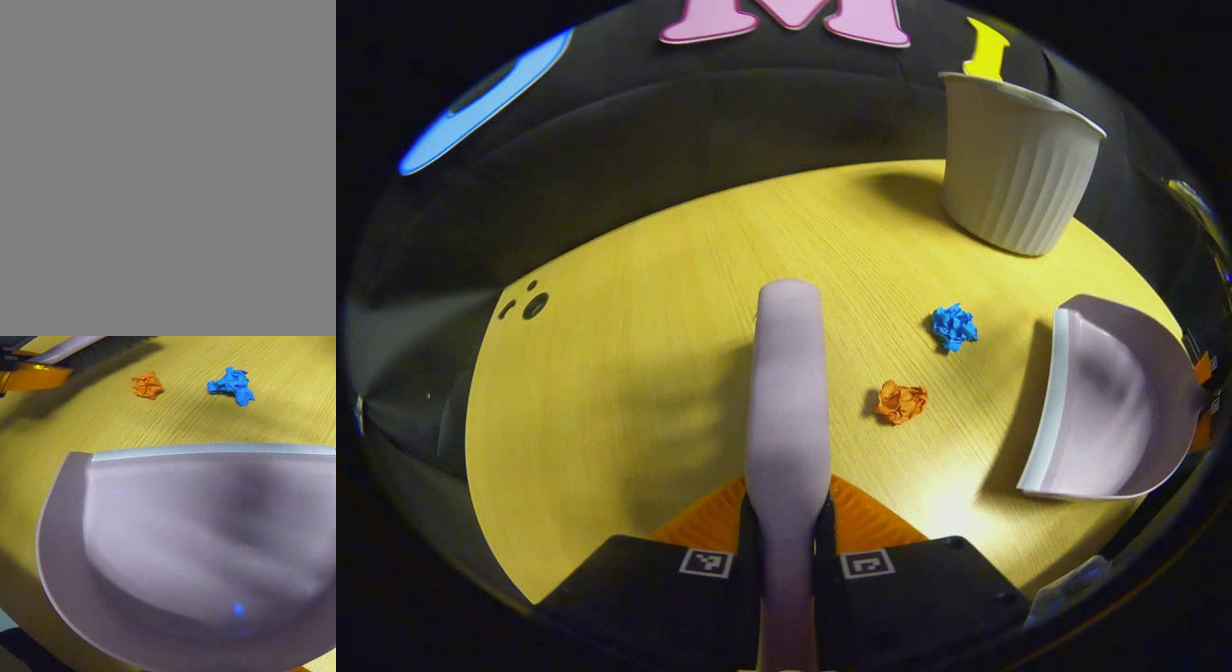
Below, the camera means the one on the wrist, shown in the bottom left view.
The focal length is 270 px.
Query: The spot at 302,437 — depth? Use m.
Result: The depth is 0.211 m.
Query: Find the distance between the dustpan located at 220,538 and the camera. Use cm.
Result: 16.4 cm, roughly.
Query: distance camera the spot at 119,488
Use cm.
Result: Somewhere near 18.5 cm.
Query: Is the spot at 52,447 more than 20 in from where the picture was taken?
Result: no
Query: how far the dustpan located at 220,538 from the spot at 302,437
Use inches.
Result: 5.4 in
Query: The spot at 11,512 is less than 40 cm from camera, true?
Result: yes
